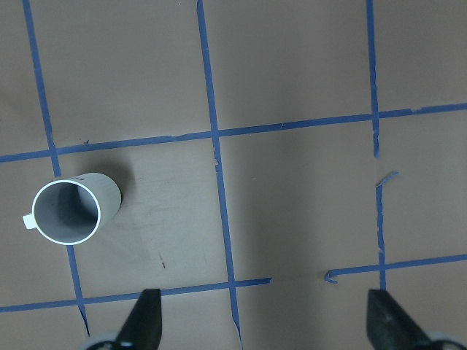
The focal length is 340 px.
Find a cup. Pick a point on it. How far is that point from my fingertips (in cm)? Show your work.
Where the fingertips would meet: at (261, 297), depth ≈ 16.0 cm
Cup: at (71, 207), depth ≈ 50.2 cm
Ahead = object depth - fingertip depth = 50.2 - 16.0 = 34.2 cm
Right of the fingertips ≈ -25.5 cm
Down from the fingertips ≈ -1.1 cm
Distance = √(ahead² + right² + down²) = √(34.2² + (-25.5)² + (-1.1)²) = 42.7 cm
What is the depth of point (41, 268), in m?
0.525
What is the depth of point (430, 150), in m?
0.515
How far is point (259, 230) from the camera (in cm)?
52.5
